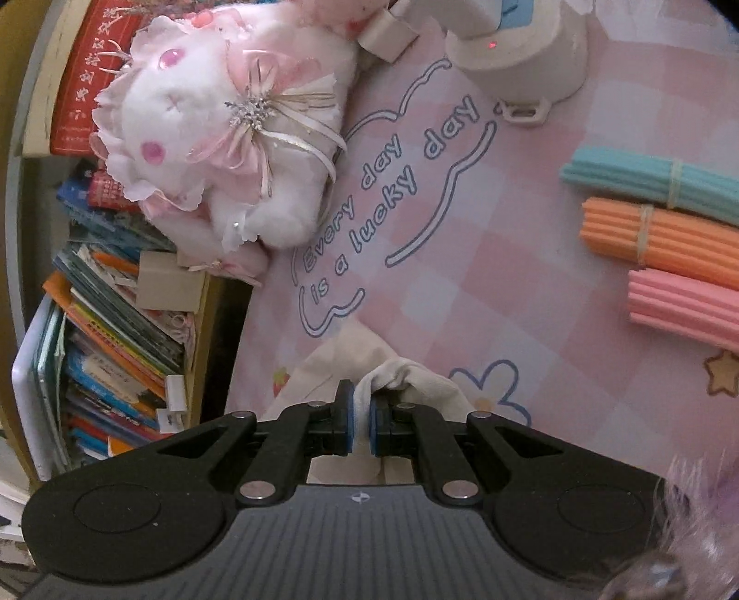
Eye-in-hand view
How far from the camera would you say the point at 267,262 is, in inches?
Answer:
11.1 inches
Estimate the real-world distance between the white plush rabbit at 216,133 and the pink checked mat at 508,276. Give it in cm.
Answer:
16.8 centimetres
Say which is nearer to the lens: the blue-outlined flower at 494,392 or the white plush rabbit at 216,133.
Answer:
the blue-outlined flower
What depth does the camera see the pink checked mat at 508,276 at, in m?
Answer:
0.114 metres
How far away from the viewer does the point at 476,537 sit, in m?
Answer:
0.042 metres
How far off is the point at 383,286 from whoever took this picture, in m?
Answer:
0.170 metres
